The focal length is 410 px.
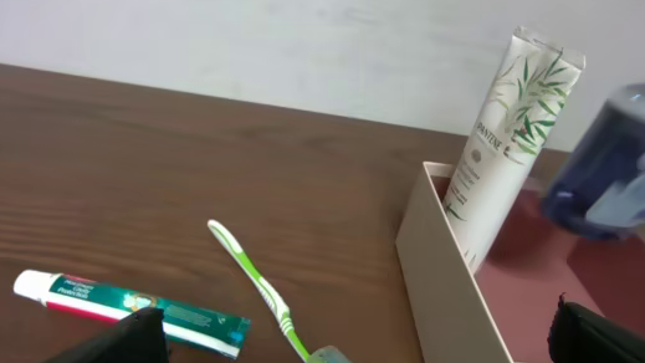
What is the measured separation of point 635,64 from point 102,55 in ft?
2.56

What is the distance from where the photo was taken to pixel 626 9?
54.4 centimetres

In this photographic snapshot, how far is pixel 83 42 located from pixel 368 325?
1.705 ft

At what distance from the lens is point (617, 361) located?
6.8 centimetres

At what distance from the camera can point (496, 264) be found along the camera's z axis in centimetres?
38.4

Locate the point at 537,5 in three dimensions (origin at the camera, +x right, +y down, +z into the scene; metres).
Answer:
(0.299, -0.245, 0.539)

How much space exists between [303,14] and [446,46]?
206 millimetres

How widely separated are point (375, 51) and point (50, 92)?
0.42 m

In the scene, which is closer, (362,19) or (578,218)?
(578,218)

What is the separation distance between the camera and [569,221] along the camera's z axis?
0.28m

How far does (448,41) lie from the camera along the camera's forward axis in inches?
22.20

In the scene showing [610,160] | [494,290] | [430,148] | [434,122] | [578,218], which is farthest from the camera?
[434,122]

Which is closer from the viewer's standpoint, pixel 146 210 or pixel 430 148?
pixel 146 210

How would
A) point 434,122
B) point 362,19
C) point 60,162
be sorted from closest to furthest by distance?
point 60,162 → point 362,19 → point 434,122

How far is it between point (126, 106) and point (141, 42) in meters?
0.10

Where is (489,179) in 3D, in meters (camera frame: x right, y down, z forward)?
(0.116, -0.001, 0.273)

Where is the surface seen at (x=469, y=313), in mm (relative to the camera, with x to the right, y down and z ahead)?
(85, 76, 226)

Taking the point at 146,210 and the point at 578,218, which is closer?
the point at 578,218

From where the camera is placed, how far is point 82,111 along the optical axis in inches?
19.51

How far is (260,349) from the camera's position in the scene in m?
0.27

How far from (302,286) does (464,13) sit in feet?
1.44

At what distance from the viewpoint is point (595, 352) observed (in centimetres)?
7.4

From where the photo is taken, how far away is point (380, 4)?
1.755 feet
